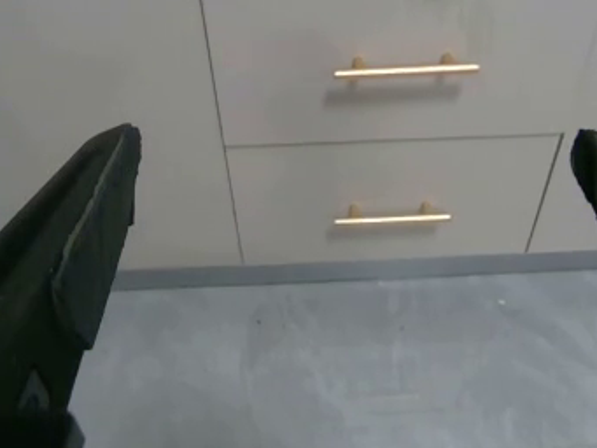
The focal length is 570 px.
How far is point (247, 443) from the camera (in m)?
0.71
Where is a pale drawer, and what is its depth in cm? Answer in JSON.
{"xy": [478, 177], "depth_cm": 75.7}
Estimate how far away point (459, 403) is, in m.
0.74
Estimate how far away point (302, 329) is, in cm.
82.4
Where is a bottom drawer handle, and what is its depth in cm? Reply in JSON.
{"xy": [428, 217], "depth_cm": 79.8}
